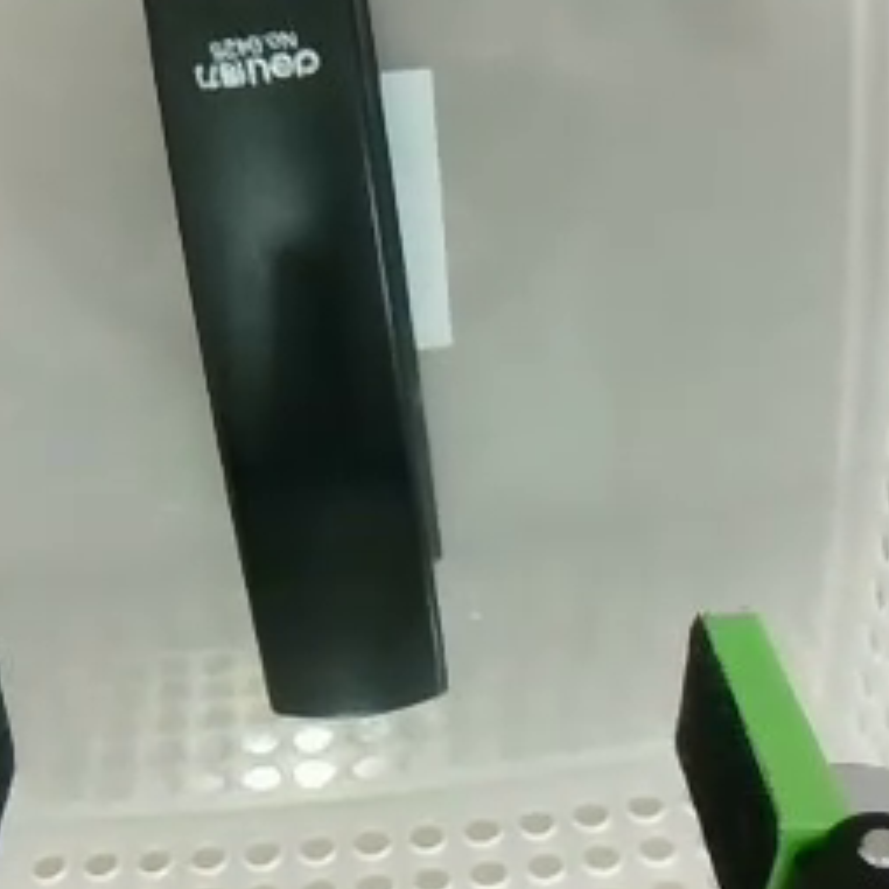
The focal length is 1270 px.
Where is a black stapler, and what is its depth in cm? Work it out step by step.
Location: (295, 306)
Edges: (198, 333), (406, 302)
Size in pixels = sqrt((406 - 198)^2 + (333 - 302)^2) = 210 px
Actual size: about 2.9 cm
Depth = focal length * actual size / size in pixels = 1270 * 2.9 / 210 = 17.5 cm
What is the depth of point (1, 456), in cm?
22.7
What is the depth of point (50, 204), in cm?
20.8
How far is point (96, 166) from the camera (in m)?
0.206
